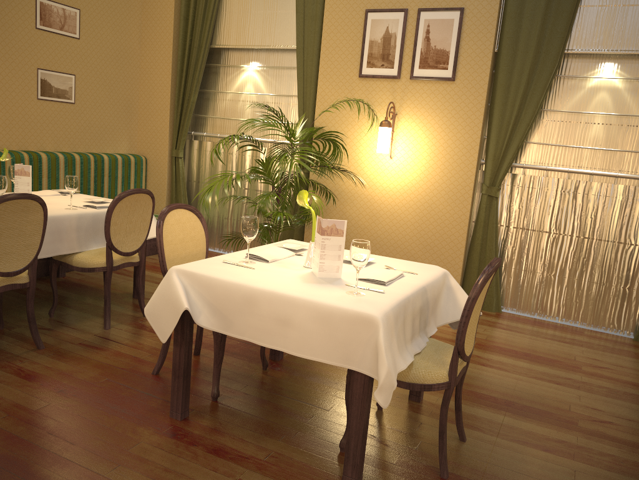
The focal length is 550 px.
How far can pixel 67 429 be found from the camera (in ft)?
8.18

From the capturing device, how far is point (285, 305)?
2.25m

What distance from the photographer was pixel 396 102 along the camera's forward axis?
17.0 ft

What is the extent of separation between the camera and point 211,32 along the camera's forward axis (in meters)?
6.07

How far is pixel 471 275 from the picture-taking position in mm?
5087

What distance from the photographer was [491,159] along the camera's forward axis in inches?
192

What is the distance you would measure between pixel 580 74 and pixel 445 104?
1.13 meters

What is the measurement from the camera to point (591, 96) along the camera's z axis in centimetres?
466

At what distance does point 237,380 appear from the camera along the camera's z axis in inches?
124

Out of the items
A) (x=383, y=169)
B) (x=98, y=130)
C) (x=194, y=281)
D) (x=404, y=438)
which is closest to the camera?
(x=194, y=281)

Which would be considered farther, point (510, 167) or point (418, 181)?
point (418, 181)

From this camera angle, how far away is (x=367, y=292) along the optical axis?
238 centimetres

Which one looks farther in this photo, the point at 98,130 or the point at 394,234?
the point at 98,130

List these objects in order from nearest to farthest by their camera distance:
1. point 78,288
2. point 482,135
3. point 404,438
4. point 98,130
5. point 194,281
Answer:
point 194,281
point 404,438
point 78,288
point 482,135
point 98,130

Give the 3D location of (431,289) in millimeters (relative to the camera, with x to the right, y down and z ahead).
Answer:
(551, 244, 2721)

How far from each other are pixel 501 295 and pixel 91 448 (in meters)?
3.85

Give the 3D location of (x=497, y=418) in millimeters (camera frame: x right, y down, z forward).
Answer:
(961, 961, 2984)

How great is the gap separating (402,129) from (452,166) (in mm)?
587

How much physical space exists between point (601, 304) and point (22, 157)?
5369 millimetres

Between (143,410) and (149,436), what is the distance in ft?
0.82

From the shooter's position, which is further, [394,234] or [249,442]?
[394,234]

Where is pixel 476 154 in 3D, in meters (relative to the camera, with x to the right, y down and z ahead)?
(1.39, -0.76, 4.91)

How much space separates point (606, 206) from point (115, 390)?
13.3ft
